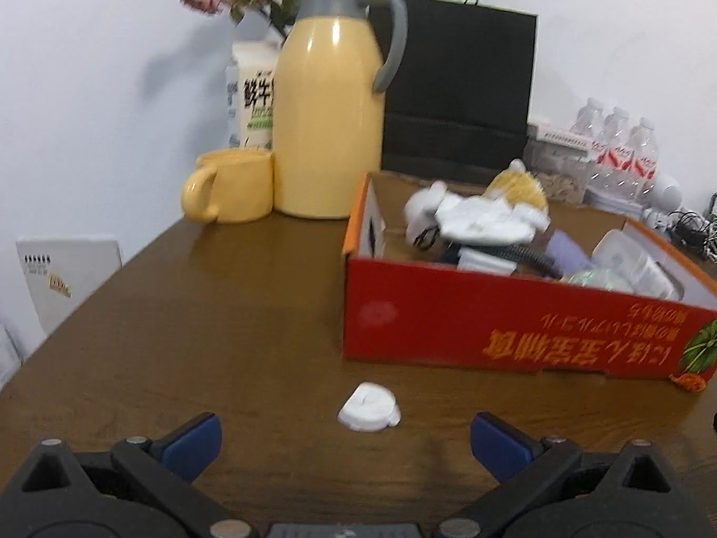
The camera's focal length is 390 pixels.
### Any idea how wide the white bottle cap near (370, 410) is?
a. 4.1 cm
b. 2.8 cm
b. 2.8 cm

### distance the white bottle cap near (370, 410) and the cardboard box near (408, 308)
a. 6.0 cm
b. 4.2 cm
a. 6.0 cm

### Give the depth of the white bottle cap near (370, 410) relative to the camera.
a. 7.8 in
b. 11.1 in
a. 7.8 in

